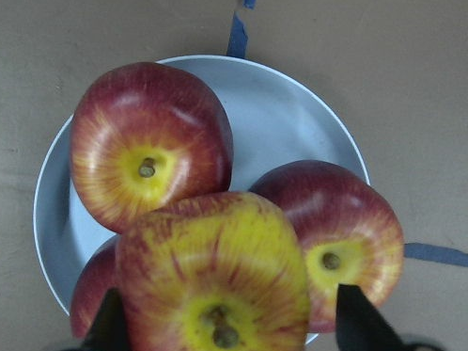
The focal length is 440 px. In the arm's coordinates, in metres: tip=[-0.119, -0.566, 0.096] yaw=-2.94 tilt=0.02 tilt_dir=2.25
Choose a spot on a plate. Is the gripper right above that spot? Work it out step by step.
Plate: at (291, 122)
Where the gripper would land: (231, 304)
Error right in the picture ≈ 0.040 m
Error up in the picture ≈ 0.060 m
Picture right, in the arm's axes = (cos(yaw), sin(yaw)) = (cos(-2.94), sin(-2.94)) = (-0.980, -0.200)
Picture up, in the arm's axes = (-sin(yaw), cos(yaw)) = (0.200, -0.980)
Move = error right × picture right + error up × picture up = 0.040 × (-0.980, -0.200) + 0.060 × (0.200, -0.980) = (-0.027, -0.067) m
Target = tip + move = (-0.119, -0.566) + (-0.027, -0.067) = (-0.146, -0.633) m
Distance to move = √((-0.027)² + (-0.067)²) = 0.072 m
Lined up (within 0.02 m)? 0.072 ≥ 0.02, so no
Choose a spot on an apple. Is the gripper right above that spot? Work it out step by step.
Apple: at (216, 284)
Where the gripper would land: (231, 304)
Error right in the picture ≈ -0.007 m
Error up in the picture ≈ 0.022 m
Picture right, in the arm's axes = (cos(yaw), sin(yaw)) = (cos(-2.94), sin(-2.94)) = (-0.980, -0.200)
Picture up, in the arm's axes = (-sin(yaw), cos(yaw)) = (0.200, -0.980)
Move = error right × picture right + error up × picture up = -0.007 × (-0.980, -0.200) + 0.022 × (0.200, -0.980) = (0.011, -0.020) m
Target = tip + move = (-0.119, -0.566) + (0.011, -0.020) = (-0.108, -0.586) m
Distance to move = √(0.011² + (-0.020)²) = 0.023 m
Lined up (within 0.02 m)? 0.023 ≥ 0.02, so no
